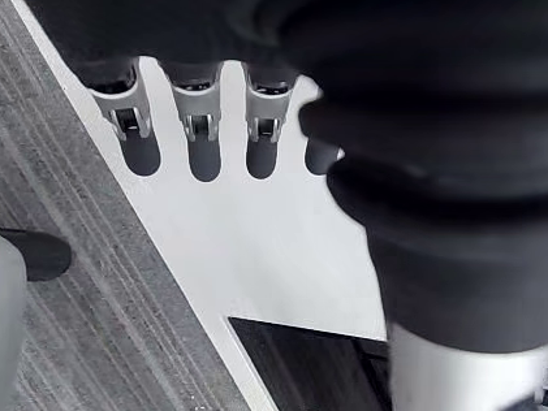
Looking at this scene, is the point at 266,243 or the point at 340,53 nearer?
the point at 340,53

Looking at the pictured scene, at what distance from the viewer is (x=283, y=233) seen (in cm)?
39.1

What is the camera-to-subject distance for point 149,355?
0.617 m

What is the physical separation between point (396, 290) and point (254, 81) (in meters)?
0.089

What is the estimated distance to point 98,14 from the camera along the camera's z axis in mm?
62

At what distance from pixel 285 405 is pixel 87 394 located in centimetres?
28.6

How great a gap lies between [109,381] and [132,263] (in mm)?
172

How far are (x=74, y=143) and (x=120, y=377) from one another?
13.87 inches

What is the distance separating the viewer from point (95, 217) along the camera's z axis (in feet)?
1.957

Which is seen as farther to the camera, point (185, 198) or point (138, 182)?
point (138, 182)

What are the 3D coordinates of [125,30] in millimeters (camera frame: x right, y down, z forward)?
(-24, -28, 64)

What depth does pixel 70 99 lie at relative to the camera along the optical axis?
1.906ft

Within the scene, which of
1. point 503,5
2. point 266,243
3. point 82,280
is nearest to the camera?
point 503,5

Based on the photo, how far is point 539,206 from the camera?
4.8 cm

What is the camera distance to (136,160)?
0.169 meters

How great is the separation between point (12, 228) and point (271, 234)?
37.3 cm

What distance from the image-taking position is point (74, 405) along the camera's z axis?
55.5 cm

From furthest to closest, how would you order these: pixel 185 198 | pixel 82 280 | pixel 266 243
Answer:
pixel 82 280 → pixel 185 198 → pixel 266 243

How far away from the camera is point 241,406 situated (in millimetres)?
701

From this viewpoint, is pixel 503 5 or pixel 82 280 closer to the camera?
pixel 503 5

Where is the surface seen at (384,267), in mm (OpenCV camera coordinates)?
(18, 10, 64)

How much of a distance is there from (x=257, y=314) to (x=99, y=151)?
34.2 centimetres

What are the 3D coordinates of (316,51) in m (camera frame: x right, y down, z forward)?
(0.006, -0.020, 0.052)
